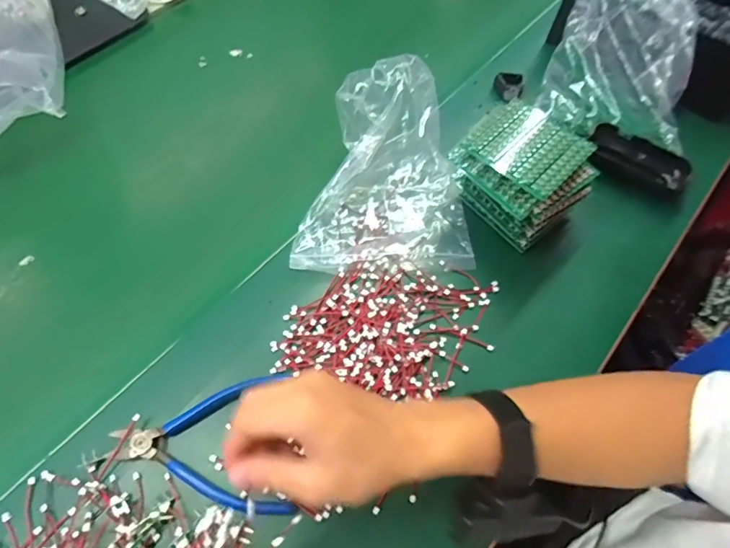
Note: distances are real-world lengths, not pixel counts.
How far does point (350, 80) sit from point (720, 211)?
1059mm

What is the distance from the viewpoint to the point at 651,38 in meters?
0.527

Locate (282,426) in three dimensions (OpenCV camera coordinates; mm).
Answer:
(-48, 88, 275)

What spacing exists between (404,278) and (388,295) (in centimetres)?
2.3

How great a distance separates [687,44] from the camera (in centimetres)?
50.9

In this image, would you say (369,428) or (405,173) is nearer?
(369,428)

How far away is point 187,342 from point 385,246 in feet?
2.382

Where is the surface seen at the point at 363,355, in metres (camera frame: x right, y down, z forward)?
(-0.002, 0.069, 0.406)

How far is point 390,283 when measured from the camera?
447 millimetres

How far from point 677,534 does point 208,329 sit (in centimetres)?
93.0

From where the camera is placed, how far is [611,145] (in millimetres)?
535

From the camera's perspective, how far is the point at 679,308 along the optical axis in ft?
2.805

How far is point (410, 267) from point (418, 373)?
10.4cm

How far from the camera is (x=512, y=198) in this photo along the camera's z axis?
41.1 cm

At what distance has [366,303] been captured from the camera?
0.429m

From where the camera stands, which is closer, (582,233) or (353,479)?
(353,479)

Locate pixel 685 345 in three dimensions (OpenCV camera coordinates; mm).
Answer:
(558, 124, 831)

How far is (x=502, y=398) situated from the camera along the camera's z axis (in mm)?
323

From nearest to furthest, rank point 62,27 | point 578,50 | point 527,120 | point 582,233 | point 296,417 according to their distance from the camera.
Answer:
point 296,417
point 527,120
point 582,233
point 578,50
point 62,27

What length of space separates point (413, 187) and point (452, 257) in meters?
0.085

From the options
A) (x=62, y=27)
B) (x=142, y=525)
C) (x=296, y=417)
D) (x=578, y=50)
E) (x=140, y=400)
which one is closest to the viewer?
(x=296, y=417)

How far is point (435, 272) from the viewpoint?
1.507 feet

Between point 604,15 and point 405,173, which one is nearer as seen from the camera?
point 405,173
